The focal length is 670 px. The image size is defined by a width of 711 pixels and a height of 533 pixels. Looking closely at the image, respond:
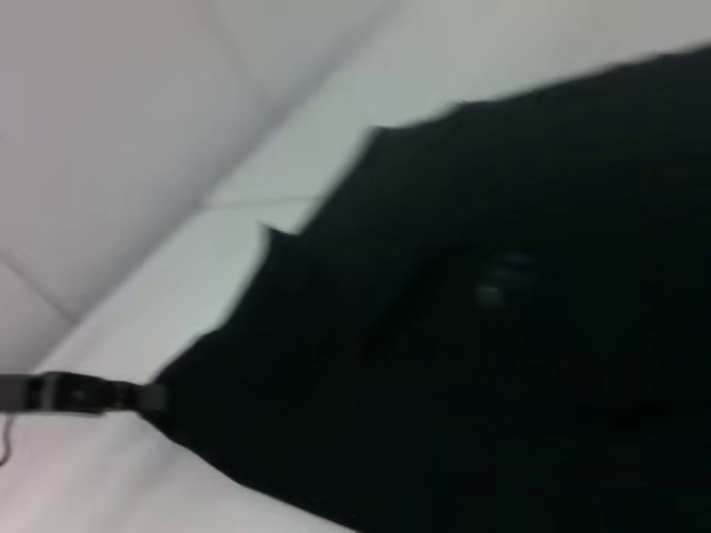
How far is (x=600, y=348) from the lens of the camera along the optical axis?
0.34 m

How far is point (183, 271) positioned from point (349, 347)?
370 millimetres

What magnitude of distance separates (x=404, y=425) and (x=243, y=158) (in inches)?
25.87

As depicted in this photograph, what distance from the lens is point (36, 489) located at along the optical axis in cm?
56.0

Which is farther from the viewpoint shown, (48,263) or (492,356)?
(48,263)

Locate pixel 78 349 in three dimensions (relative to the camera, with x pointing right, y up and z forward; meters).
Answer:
(-0.317, -0.091, 0.757)

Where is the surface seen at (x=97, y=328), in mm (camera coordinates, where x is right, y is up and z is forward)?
(-306, -70, 782)

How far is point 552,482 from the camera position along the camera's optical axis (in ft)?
0.97

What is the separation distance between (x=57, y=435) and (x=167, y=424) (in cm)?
17.0

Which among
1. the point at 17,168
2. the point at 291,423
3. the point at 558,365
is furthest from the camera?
the point at 17,168

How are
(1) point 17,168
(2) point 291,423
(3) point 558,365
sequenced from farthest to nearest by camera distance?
(1) point 17,168, (2) point 291,423, (3) point 558,365

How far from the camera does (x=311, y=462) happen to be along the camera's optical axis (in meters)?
0.39

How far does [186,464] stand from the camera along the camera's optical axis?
46.7 cm

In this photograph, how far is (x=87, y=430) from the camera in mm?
591

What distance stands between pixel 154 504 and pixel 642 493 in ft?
1.03

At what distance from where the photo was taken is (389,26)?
1.09m

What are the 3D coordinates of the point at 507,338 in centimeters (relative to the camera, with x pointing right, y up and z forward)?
(8.2, -4.0, 38.4)

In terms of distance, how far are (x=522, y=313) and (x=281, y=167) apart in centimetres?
55.2

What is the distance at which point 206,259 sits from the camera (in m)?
0.76

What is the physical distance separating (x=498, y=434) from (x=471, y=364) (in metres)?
0.06

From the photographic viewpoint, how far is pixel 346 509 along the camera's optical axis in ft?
1.15

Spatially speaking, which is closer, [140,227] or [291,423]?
[291,423]

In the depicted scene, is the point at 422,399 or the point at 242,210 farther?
the point at 242,210
